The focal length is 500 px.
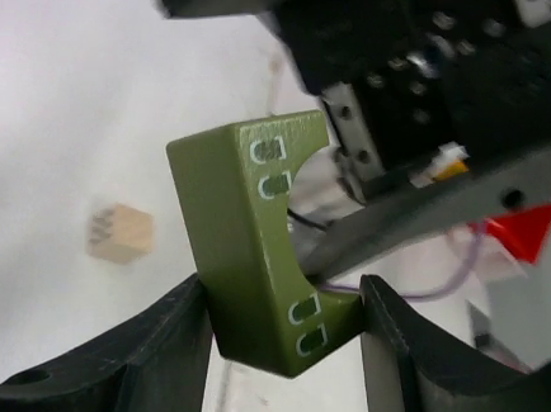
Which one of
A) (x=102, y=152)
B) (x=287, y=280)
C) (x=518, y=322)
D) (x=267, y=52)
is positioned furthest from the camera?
(x=518, y=322)

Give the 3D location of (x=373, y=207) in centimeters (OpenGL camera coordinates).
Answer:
(3.6, -0.1, -17.9)

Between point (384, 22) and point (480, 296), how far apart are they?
2.638ft

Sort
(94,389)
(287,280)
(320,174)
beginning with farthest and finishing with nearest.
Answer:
1. (320,174)
2. (287,280)
3. (94,389)

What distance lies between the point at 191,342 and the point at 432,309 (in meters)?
0.655

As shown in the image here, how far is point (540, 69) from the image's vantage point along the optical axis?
0.561ft

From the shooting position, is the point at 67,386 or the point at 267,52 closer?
the point at 67,386

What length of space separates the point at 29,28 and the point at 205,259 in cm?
34.8

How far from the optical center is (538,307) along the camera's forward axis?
163.1cm

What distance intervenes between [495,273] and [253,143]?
830 millimetres

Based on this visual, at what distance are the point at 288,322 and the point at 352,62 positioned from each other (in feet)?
0.380

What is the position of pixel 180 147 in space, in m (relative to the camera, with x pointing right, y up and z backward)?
(-0.024, 0.015, -0.131)

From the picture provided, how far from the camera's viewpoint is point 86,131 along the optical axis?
1.309 ft

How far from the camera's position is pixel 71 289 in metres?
0.334

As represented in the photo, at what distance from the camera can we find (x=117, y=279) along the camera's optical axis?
36.4 centimetres

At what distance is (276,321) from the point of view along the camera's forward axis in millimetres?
123

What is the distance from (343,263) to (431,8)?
0.106 m

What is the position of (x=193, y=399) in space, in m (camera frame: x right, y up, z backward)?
(-0.020, -0.047, -0.119)

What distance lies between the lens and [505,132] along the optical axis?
17.6 cm

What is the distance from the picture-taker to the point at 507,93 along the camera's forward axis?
0.175m

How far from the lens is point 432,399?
57 mm

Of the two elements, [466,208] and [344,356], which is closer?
[466,208]

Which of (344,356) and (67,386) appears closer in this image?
(67,386)
